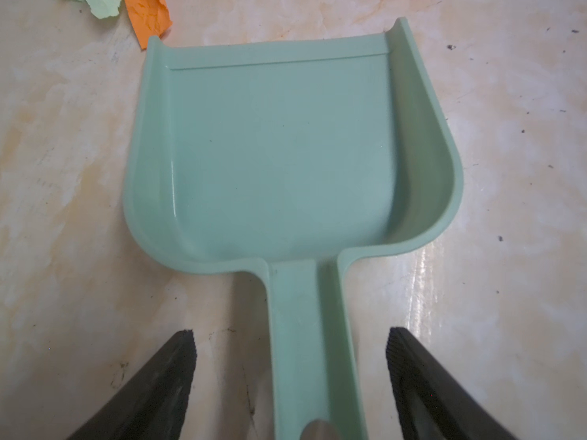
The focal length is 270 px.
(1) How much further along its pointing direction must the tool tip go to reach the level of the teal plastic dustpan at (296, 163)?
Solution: Looks like 7.1 cm.
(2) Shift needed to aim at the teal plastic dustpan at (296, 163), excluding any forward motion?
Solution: Move the gripper 0.6 cm to the right and 3.8 cm up.
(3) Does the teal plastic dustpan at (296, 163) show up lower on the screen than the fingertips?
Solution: No.
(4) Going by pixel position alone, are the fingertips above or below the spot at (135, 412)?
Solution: In the image, the fingertips are above the spot at (135, 412).
